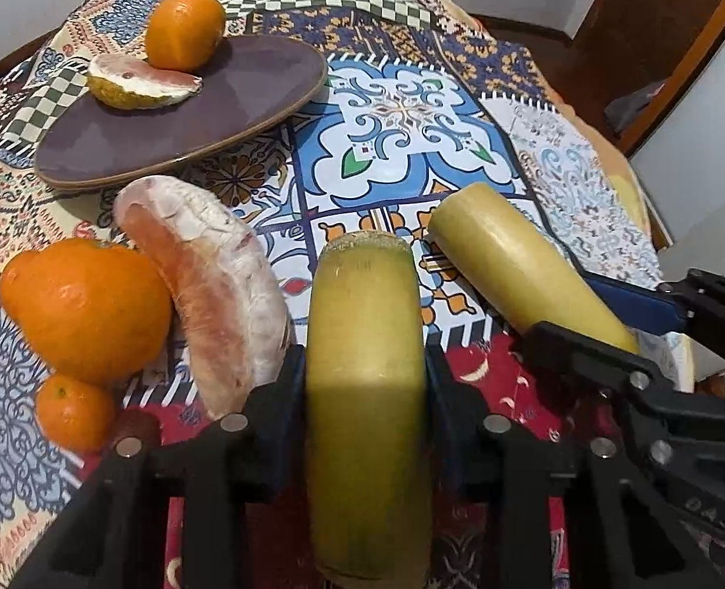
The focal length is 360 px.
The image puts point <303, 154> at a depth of 17.2 centimeters.
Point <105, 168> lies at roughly 15.2 centimeters from the camera.
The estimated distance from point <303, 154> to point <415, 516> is 16.4 centimeters.
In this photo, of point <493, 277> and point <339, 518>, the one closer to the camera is point <339, 518>.
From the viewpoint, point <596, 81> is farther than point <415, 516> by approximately 126.8 centimeters.
